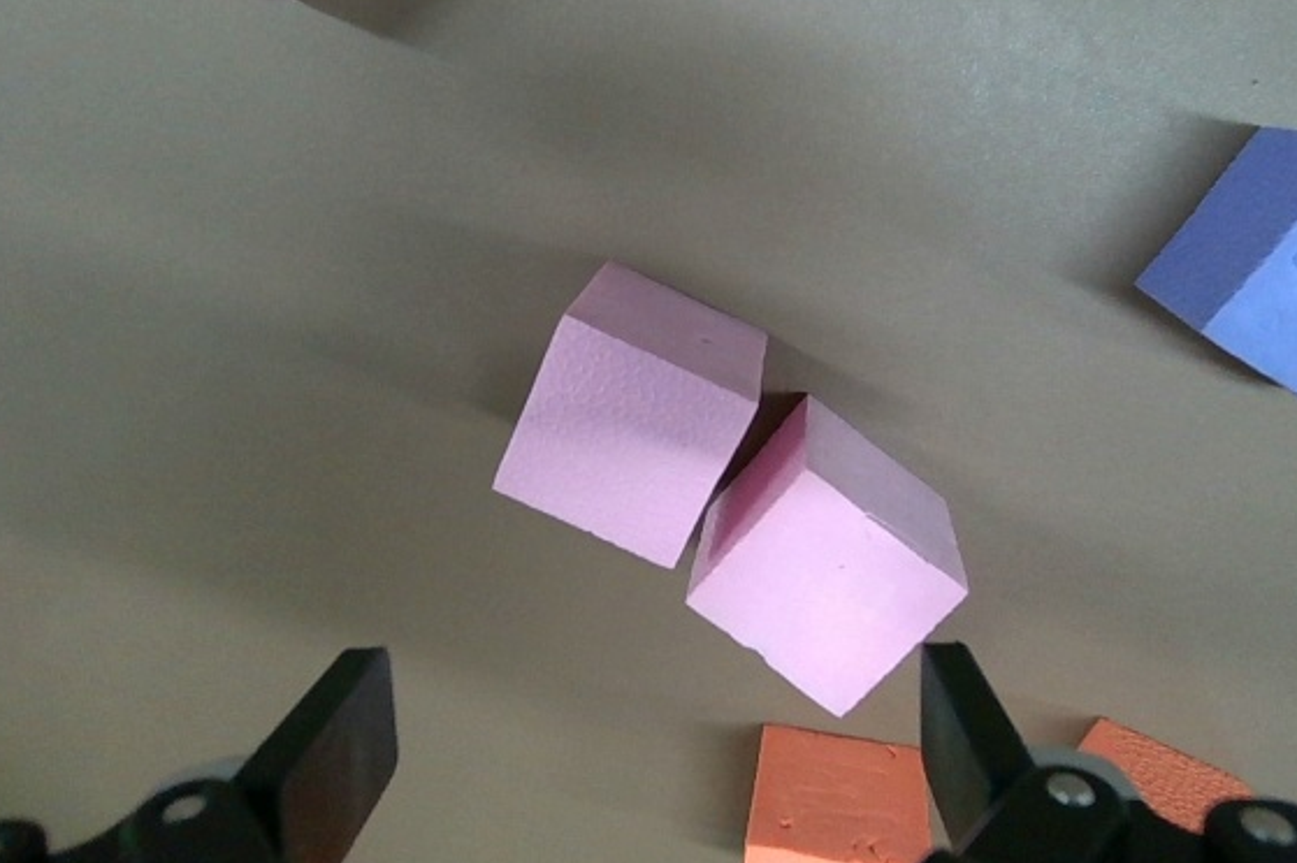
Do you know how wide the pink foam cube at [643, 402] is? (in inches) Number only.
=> 2.3
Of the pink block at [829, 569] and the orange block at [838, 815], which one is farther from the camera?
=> orange block
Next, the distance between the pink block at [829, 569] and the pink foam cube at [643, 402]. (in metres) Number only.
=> 0.073
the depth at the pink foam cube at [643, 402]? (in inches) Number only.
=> 9.8
